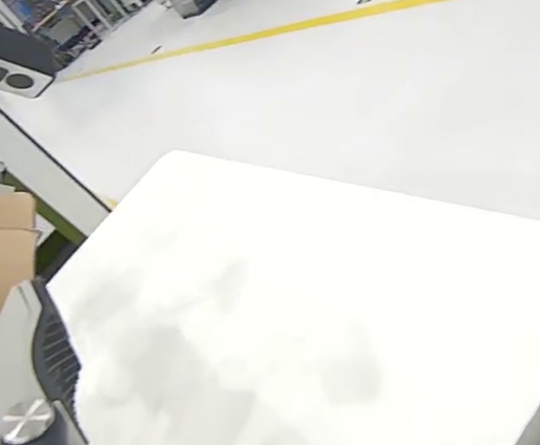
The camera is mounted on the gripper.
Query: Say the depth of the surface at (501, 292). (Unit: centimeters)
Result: Around 30.5 centimeters
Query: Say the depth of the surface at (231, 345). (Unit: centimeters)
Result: Around 42.8 centimeters
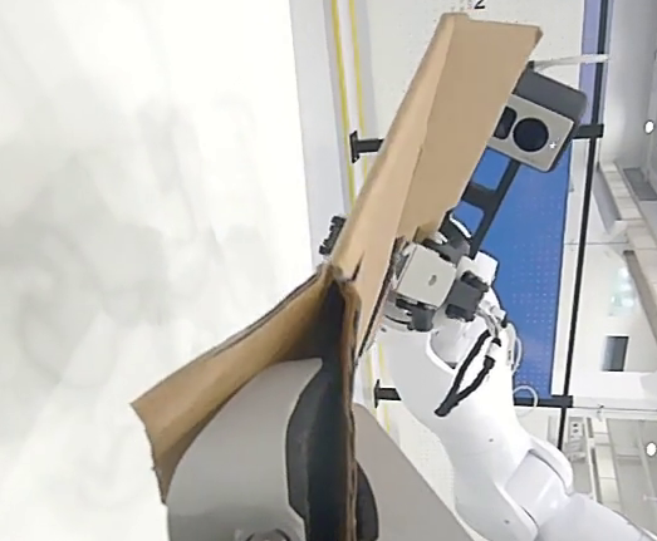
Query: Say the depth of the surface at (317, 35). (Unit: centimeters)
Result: Around 282.7 centimeters
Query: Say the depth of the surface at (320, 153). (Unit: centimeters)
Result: Around 283.9 centimeters
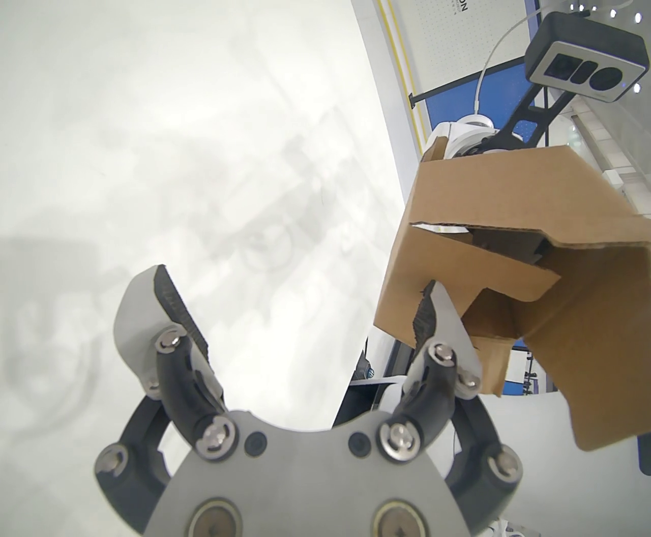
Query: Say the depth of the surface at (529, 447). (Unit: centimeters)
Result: Around 34.6 centimeters
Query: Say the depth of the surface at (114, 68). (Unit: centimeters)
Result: Around 16.6 centimeters
